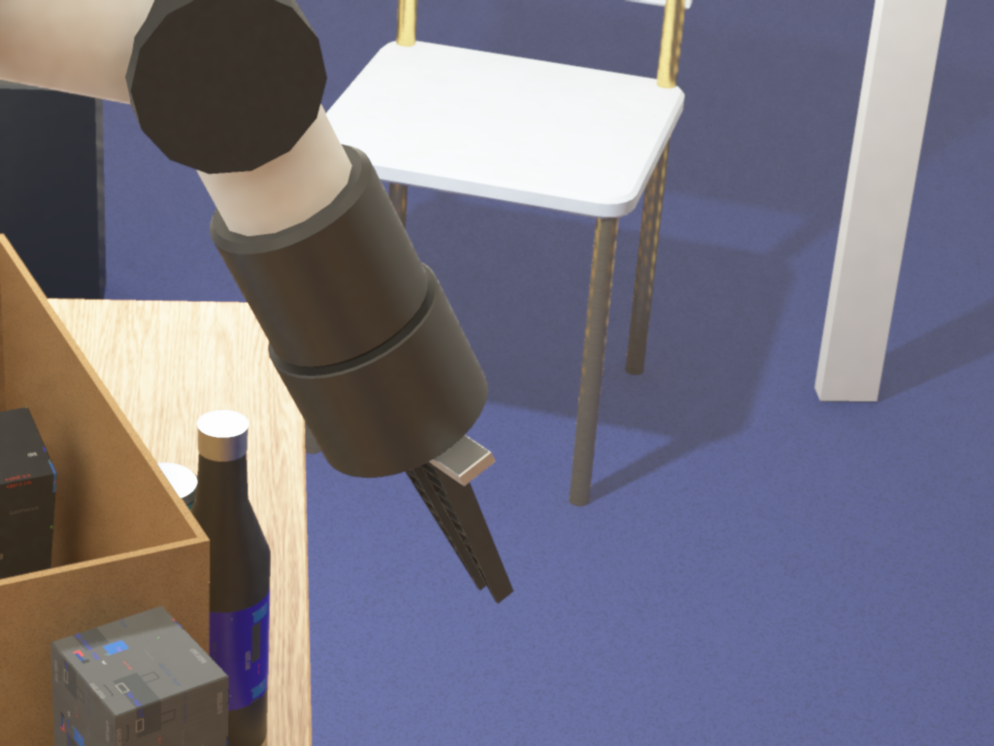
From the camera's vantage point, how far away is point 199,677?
46.35 inches

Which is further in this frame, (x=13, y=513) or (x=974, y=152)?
(x=974, y=152)

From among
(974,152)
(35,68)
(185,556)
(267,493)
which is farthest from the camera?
(974,152)

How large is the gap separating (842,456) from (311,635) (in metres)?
0.872

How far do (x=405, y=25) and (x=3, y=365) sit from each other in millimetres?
1702

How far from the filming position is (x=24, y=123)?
3233mm

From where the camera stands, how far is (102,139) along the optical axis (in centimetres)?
338.5

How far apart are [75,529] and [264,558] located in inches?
7.11

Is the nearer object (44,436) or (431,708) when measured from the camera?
(44,436)

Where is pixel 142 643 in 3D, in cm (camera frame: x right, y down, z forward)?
(-18.7, 14.3, 119.9)

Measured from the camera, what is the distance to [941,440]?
3.286 m

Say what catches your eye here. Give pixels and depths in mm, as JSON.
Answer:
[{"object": "bottle", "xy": [235, 573], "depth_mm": 1368}]

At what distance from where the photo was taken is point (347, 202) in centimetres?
86.9

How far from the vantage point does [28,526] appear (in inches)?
56.60

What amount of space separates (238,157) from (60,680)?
455 mm

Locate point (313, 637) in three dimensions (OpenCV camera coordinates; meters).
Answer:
(-0.225, 0.323, 2.774)

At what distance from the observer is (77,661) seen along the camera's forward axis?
3.879ft

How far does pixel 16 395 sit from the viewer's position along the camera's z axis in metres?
1.583
